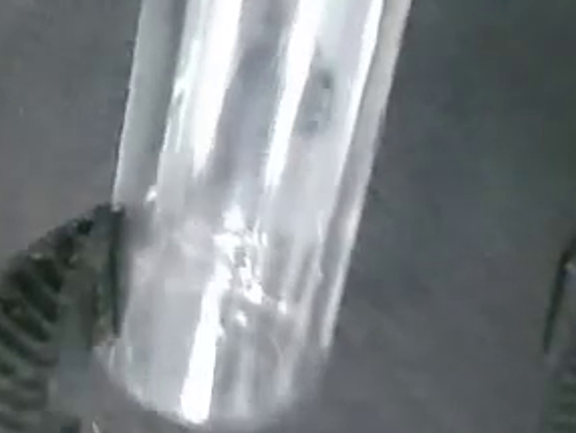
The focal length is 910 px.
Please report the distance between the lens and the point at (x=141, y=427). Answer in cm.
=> 20.5 cm
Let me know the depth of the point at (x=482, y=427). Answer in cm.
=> 20.0 cm
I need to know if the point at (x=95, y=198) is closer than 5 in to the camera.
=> no
